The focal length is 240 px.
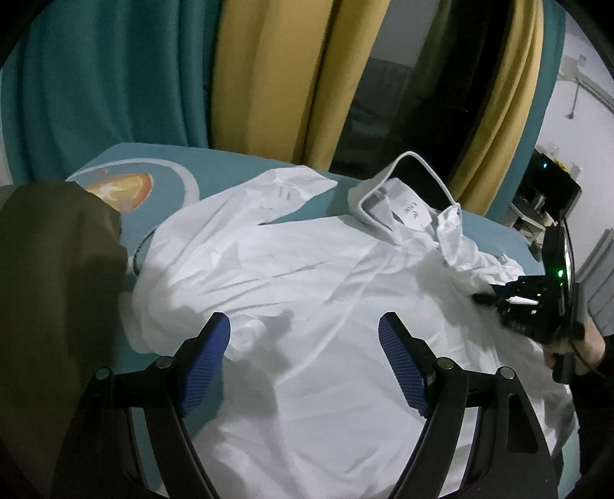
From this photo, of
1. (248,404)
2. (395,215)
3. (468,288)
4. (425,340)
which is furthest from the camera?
(395,215)

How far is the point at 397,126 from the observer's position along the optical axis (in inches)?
41.33

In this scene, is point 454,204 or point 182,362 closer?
point 182,362

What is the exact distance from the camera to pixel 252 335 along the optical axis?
6.30 inches

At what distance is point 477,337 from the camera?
8.50 inches

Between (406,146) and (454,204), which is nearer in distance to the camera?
(454,204)

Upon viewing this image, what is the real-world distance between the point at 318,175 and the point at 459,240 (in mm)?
271

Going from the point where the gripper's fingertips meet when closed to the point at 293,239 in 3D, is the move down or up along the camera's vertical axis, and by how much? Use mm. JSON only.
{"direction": "up", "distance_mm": 48}

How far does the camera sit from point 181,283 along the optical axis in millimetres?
178

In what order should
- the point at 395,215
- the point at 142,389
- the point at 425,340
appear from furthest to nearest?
the point at 395,215 > the point at 425,340 > the point at 142,389

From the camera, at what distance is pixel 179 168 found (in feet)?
1.097

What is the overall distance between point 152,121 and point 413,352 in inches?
21.07

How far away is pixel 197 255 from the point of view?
20.4 centimetres

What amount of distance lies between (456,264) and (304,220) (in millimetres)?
238

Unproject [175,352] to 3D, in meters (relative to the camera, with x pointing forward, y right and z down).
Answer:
(0.142, -0.094, 0.073)

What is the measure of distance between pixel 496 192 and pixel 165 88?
116.2 centimetres

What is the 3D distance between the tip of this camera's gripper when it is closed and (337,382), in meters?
0.079

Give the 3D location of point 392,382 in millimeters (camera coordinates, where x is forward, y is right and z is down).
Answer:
(169, 74, 111)

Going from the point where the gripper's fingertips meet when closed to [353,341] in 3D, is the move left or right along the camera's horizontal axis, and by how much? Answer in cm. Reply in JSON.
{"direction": "right", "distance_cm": 4.2}

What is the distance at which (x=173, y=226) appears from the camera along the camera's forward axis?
0.758 ft

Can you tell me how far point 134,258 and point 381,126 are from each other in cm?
120.0

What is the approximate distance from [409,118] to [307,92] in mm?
884

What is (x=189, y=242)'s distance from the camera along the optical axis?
8.39 inches

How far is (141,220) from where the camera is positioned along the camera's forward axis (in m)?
0.234

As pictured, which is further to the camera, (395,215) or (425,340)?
(395,215)

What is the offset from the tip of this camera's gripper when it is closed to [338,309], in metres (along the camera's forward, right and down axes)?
(0.080, 0.031, 0.019)

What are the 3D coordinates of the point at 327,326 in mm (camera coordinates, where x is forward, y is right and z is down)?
(196, 19, 65)
